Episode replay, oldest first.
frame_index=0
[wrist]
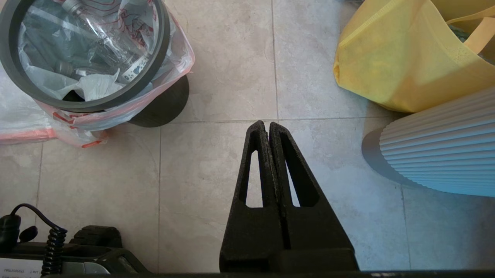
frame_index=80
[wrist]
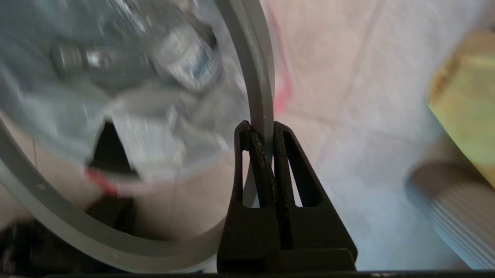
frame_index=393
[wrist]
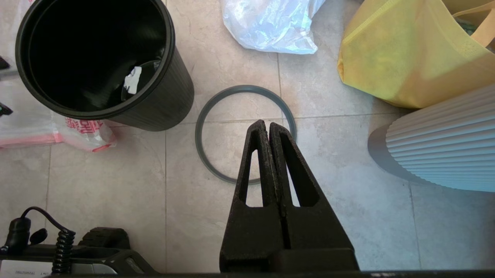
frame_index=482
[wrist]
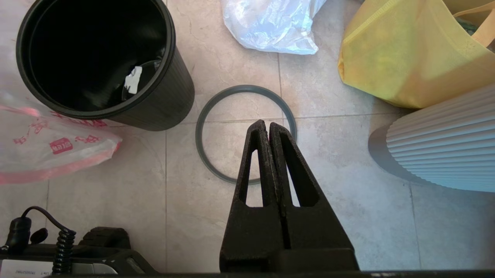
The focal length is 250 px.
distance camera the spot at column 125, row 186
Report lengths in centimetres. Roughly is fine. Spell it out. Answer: Sixty-two centimetres.
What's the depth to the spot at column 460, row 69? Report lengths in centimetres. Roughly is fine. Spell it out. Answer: Thirty-six centimetres.
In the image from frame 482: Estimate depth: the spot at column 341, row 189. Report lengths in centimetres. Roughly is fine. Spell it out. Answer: Sixty-one centimetres.
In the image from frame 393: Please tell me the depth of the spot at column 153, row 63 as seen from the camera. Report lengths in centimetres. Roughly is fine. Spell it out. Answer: Sixty-five centimetres.
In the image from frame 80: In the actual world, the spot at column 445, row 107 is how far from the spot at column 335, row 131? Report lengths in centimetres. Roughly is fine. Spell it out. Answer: Twenty centimetres.
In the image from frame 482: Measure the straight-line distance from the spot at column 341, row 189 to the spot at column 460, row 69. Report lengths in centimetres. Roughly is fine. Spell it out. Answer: Thirty-five centimetres.
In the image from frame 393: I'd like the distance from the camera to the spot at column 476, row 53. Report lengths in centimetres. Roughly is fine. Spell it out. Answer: Thirty-three centimetres.
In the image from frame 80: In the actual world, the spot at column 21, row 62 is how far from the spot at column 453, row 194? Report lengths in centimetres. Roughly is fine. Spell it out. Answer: Sixty-five centimetres.
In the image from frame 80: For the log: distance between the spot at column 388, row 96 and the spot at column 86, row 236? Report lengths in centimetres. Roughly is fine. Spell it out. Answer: Fifty-three centimetres.
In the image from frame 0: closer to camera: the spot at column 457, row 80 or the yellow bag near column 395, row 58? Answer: The spot at column 457, row 80.
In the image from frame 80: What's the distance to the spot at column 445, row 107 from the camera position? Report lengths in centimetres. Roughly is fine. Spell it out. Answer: Forty-five centimetres.
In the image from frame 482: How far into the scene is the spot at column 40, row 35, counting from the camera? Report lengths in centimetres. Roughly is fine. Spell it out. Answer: Forty-three centimetres.
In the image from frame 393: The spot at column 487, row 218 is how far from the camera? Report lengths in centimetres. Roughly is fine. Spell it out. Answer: Fifty-nine centimetres.
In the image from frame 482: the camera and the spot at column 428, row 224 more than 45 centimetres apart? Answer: Yes.
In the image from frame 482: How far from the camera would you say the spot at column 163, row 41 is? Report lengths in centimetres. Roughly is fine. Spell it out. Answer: Fifty-seven centimetres.
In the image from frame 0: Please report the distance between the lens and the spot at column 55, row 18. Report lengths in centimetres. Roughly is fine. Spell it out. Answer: Forty-three centimetres.
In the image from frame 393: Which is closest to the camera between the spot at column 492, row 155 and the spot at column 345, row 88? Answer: The spot at column 492, row 155.
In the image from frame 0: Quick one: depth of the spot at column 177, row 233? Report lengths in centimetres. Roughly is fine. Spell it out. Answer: Sixty centimetres.
